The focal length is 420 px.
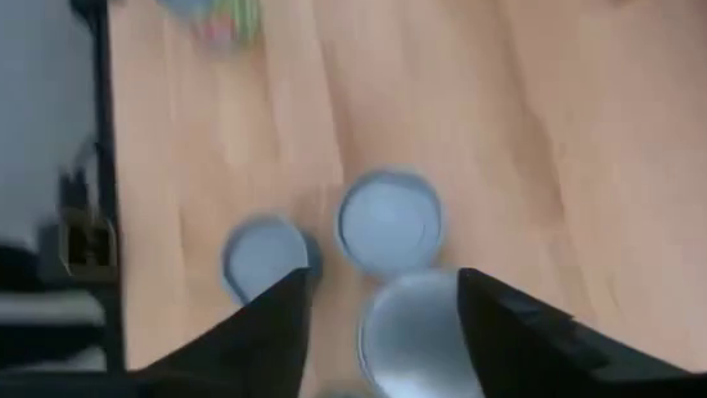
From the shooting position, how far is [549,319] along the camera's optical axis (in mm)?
74

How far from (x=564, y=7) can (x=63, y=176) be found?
1.320ft

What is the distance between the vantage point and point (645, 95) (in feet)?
0.910

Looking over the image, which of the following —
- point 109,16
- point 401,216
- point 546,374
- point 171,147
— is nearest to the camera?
point 546,374

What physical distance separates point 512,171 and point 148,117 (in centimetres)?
30.3

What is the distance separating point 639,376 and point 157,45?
16.68 inches

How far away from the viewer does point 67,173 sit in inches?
13.07

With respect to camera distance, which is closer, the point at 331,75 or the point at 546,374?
the point at 546,374

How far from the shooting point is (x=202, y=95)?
356 mm

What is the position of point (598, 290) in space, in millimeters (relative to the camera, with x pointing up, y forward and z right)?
(-58, 258, 153)

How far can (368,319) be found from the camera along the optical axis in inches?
7.39

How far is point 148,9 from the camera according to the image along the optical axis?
1.283ft

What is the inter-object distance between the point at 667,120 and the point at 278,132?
271 mm

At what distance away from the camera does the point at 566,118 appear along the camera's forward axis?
28.5 cm

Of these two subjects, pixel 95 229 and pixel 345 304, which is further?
pixel 95 229

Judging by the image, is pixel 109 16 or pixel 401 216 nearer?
pixel 401 216

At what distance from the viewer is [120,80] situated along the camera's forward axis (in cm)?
38.0

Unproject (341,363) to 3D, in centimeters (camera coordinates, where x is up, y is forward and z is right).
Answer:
(-11.3, 28.1, -0.8)

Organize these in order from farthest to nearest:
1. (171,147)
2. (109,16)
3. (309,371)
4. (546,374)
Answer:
(109,16)
(171,147)
(309,371)
(546,374)

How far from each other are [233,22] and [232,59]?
0.034 metres

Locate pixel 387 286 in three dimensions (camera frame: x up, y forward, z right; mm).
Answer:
(-40, 189, 16)

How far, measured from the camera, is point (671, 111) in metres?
0.272

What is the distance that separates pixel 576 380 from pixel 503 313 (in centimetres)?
2.2
